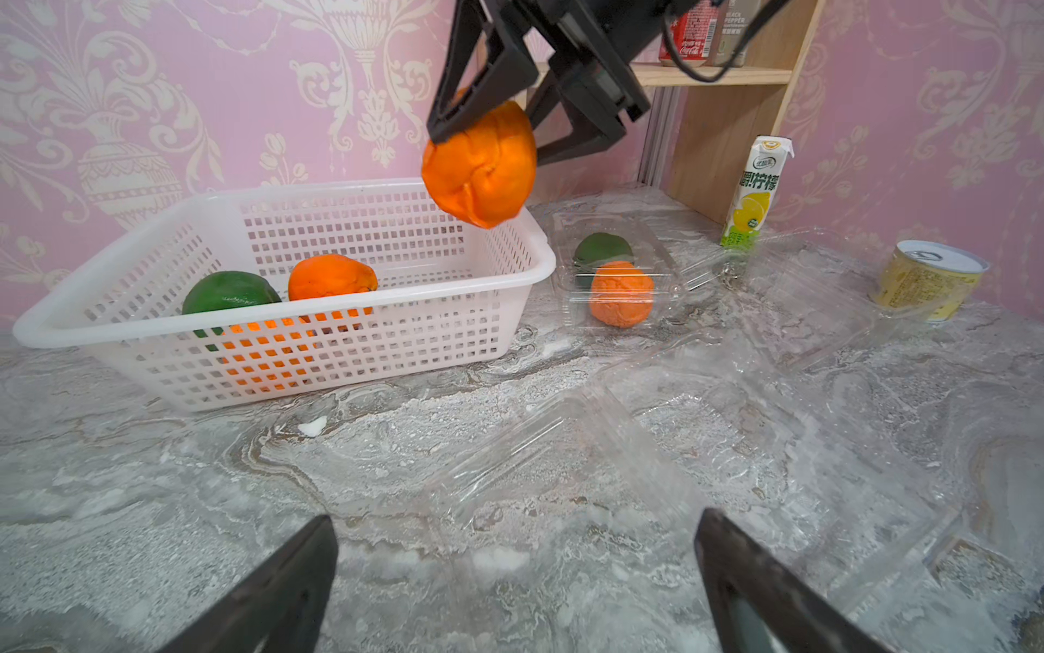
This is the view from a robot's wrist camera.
Prompt: Using the wrist camera's axes, express the position of the bright orange at pixel 621,291 relative to the yellow tin at pixel 926,283 as left/right, up/down and forward/back distances.
A: right: 34.5 cm / down: 1.1 cm / back: 3.5 cm B: left: 34.5 cm / down: 1.1 cm / back: 3.5 cm
Response: B

Prompt: Compared with 3 cm, is the bright orange at pixel 621,291 wider?
A: Yes B: No
Response: A

